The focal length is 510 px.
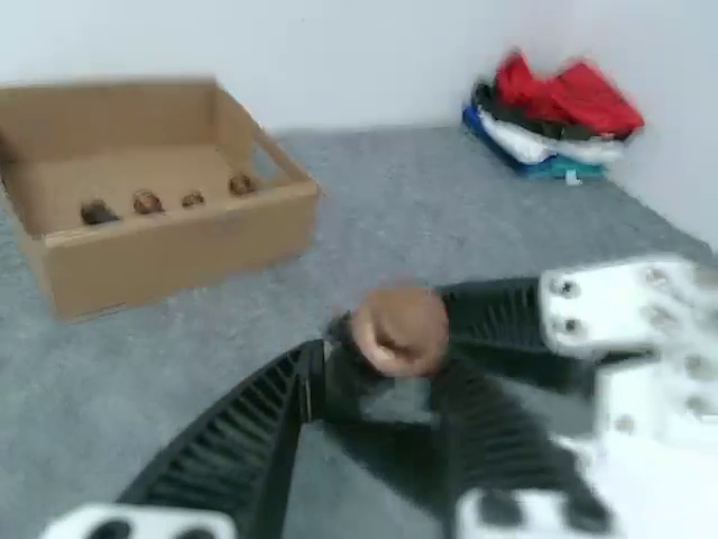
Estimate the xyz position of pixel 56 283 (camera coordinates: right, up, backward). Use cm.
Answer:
(-17.6, -0.8, -29.7)

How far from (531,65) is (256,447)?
768mm

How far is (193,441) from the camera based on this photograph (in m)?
0.090

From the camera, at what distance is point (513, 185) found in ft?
1.997

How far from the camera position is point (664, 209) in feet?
2.143

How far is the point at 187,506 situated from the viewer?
0.075m

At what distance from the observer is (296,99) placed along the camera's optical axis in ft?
1.868

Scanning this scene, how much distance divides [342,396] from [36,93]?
1.358 feet

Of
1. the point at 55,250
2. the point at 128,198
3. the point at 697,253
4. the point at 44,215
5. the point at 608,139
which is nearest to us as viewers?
the point at 55,250

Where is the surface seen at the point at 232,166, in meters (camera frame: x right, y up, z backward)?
(-0.120, 0.099, -0.486)

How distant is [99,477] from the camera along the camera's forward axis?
258 millimetres

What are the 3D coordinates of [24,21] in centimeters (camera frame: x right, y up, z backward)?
(-26.1, 19.3, -39.2)

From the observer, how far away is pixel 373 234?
468 mm

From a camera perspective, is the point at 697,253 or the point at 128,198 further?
the point at 697,253

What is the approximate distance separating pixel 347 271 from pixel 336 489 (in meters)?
0.182

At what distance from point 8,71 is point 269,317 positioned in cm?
29.8

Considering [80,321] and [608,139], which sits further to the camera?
[608,139]

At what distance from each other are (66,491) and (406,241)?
321 millimetres

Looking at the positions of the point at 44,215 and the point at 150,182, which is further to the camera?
the point at 150,182

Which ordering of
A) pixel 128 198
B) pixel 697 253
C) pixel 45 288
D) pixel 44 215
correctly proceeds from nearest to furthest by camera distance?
pixel 45 288
pixel 44 215
pixel 128 198
pixel 697 253

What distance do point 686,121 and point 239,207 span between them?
0.560 metres

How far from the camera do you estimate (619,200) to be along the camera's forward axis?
0.652m

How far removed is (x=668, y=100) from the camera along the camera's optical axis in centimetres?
62.4
